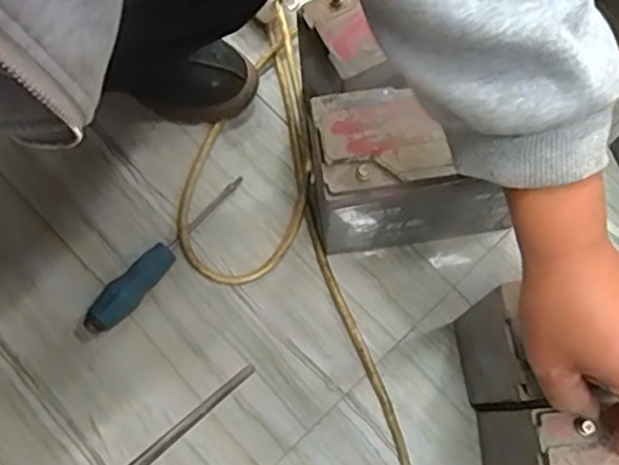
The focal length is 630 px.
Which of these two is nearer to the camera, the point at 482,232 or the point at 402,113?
the point at 402,113

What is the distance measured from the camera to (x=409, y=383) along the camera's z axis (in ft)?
1.83

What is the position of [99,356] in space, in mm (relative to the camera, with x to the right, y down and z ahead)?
(-188, 111, 576)

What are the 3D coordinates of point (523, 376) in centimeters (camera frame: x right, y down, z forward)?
(13.8, 9.3, 40.3)

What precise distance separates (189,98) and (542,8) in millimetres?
406

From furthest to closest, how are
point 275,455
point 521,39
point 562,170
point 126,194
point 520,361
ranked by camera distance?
point 126,194
point 275,455
point 520,361
point 562,170
point 521,39

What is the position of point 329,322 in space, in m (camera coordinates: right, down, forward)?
(0.018, 0.082, 0.574)

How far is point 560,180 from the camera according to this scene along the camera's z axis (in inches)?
12.08

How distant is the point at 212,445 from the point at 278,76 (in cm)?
35.8

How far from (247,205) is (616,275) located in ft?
1.19

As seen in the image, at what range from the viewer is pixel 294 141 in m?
0.62

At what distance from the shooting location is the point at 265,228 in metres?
0.60

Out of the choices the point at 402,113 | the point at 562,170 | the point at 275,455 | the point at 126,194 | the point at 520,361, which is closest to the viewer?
the point at 562,170

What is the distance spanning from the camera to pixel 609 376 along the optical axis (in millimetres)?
326

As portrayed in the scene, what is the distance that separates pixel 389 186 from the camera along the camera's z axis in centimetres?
43.7

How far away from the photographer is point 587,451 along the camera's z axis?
38.1cm

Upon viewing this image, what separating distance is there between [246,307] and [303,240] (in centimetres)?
8.1

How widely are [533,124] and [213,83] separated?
0.38 metres

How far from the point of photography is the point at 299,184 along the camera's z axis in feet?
1.97

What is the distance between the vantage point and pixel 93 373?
0.57 meters

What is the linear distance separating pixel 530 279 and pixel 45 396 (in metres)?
0.44

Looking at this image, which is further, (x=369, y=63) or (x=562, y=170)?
(x=369, y=63)

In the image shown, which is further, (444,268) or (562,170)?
(444,268)
